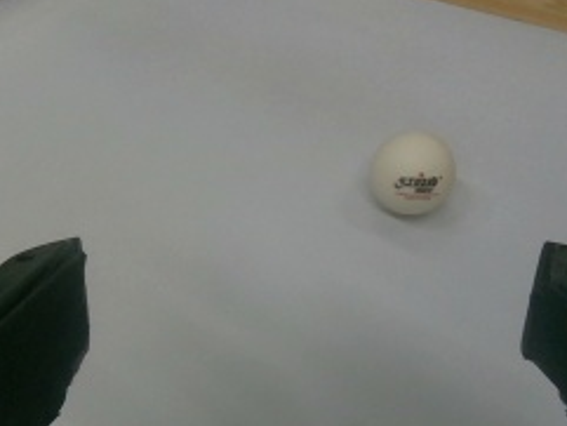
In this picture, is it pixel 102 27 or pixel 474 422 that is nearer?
pixel 474 422

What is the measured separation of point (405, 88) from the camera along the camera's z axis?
1.095ft

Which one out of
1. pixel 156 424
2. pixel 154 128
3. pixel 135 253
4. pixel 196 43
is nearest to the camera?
pixel 156 424

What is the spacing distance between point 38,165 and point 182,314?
139 millimetres

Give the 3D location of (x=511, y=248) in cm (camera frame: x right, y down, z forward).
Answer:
(10.8, 1.7, 25.0)

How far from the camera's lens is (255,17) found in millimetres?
396

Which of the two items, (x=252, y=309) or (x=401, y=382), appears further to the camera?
(x=252, y=309)

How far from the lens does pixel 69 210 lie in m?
0.270

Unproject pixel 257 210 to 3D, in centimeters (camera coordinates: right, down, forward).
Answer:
(-1.4, -0.1, 26.8)

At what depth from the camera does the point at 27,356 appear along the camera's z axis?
0.068 meters

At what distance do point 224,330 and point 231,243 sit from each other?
0.048 meters

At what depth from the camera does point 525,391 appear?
8.02 inches

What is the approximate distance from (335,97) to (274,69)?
51 mm

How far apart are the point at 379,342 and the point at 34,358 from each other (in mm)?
171

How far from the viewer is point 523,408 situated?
0.655 feet

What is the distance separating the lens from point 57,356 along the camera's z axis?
7.6 cm

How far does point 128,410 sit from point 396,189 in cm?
15.1

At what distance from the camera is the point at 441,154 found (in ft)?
0.790

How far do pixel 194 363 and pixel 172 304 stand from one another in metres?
0.032

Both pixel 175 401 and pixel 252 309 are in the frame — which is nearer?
pixel 175 401

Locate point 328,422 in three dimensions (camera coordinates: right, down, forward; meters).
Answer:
(0.017, 0.082, 0.197)

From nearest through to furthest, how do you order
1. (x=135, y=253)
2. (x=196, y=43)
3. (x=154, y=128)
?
1. (x=135, y=253)
2. (x=154, y=128)
3. (x=196, y=43)

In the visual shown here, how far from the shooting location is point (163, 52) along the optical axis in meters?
0.369
